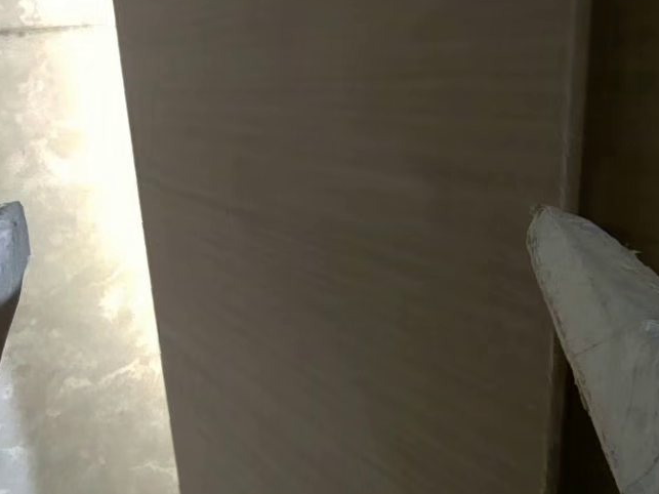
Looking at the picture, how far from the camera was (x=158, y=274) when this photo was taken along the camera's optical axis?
37.1cm

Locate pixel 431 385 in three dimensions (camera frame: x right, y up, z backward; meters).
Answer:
(0.028, -0.040, -0.197)

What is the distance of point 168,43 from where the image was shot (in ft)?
0.97

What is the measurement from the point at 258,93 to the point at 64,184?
36.1cm

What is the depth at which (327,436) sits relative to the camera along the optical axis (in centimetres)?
25.2

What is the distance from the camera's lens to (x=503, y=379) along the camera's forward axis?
17.6 centimetres

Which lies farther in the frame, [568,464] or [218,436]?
[218,436]

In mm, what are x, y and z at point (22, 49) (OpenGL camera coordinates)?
(-247, 158, -506)

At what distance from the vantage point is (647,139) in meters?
0.14

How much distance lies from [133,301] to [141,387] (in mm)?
89

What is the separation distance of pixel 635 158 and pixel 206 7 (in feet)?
0.59

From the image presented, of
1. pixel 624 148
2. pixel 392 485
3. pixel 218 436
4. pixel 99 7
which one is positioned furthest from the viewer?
pixel 99 7

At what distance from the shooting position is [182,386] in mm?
380

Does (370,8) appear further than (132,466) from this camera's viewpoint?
No

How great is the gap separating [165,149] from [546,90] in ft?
0.71

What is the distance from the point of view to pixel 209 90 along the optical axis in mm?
276

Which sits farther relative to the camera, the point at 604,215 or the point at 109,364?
the point at 109,364

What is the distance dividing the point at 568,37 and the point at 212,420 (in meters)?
0.27

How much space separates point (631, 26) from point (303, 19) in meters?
0.10

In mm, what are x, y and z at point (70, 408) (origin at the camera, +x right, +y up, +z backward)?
(-242, -150, -587)

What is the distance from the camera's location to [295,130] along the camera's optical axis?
9.15 inches

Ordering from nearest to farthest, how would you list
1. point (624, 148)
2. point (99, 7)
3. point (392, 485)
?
point (624, 148) → point (392, 485) → point (99, 7)

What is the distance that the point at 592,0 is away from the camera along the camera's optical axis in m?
0.14
